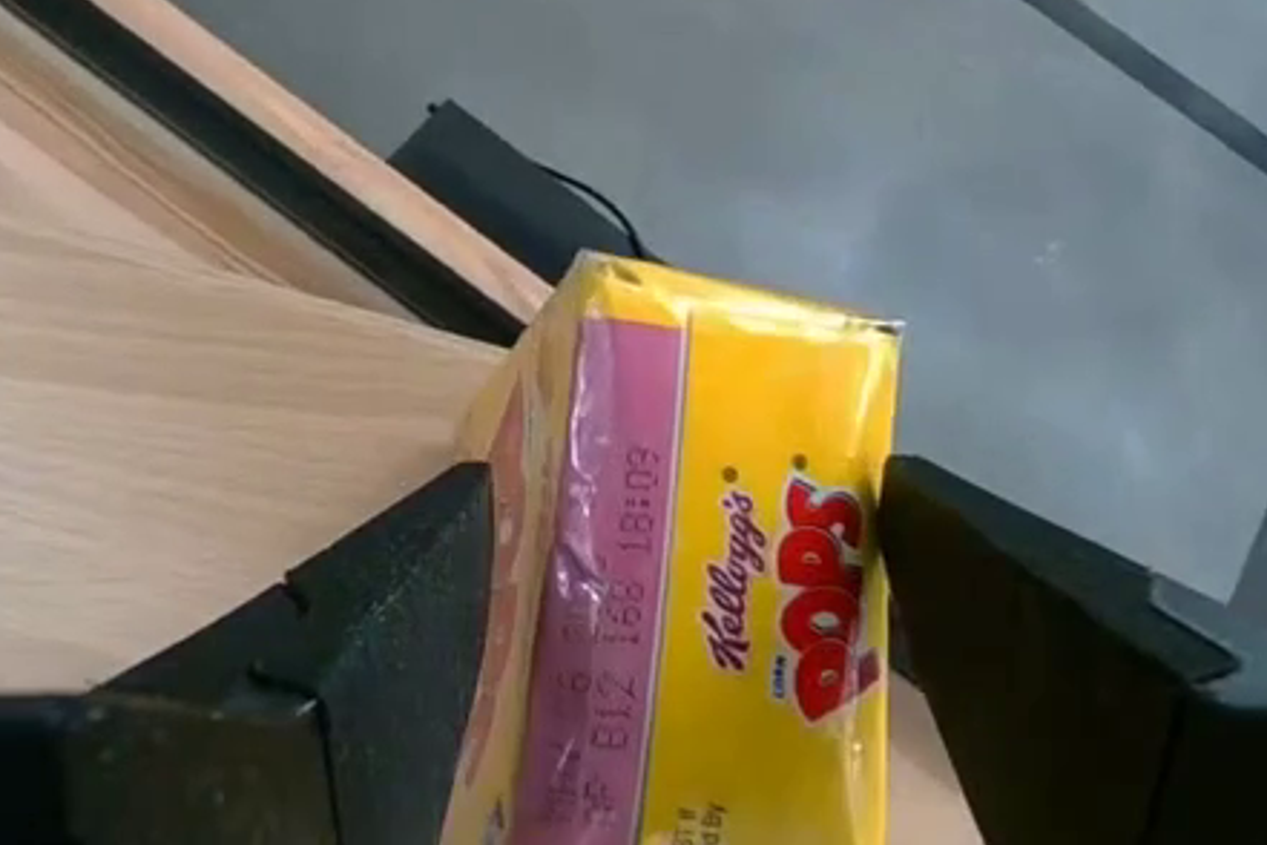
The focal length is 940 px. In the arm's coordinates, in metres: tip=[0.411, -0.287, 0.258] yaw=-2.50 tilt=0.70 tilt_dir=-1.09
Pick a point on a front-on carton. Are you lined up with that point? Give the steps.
Front-on carton: at (722, 582)
Spot straight below the gripper: (700, 497)
Offset right in the image ≈ 0.001 m
Offset up in the image ≈ -0.010 m
Image right, in the arm's axes = (cos(yaw), sin(yaw)) = (cos(-2.50), sin(-2.50)) = (-0.801, -0.598)
Image up, in the arm's axes = (-sin(yaw), cos(yaw)) = (0.598, -0.801)
Move = offset right × image right + offset up × image up = 0.001 × (-0.801, -0.598) + (-0.010) × (0.598, -0.801) = (-0.007, 0.007) m
Goal = tip + move = (0.411, -0.287) + (-0.007, 0.007) = (0.404, -0.280) m
Length of the move = √((-0.007)² + 0.007²) = 0.010 m
Lined up (within 0.02 m)? 0.010 < 0.02, so yes
